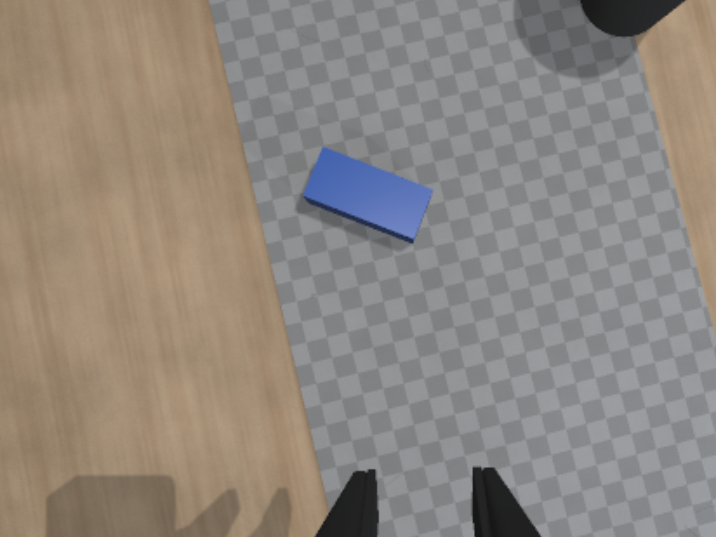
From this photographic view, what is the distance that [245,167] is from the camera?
0.351m

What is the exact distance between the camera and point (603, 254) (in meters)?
0.333

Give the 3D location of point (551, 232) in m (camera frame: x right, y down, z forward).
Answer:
(0.108, -0.020, 0.335)

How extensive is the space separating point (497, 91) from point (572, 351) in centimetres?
15.0

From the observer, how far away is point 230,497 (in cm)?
33.7

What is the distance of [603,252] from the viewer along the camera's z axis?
333 millimetres

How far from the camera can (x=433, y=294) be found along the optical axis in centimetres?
33.7

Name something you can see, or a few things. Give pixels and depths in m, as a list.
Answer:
- block (367, 195): 0.321 m

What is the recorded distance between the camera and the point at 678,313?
1.074 ft

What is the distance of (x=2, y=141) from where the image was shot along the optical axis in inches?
14.18

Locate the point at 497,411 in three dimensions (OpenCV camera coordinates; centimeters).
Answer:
(7.6, 7.7, 33.0)

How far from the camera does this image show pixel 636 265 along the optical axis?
1.086ft
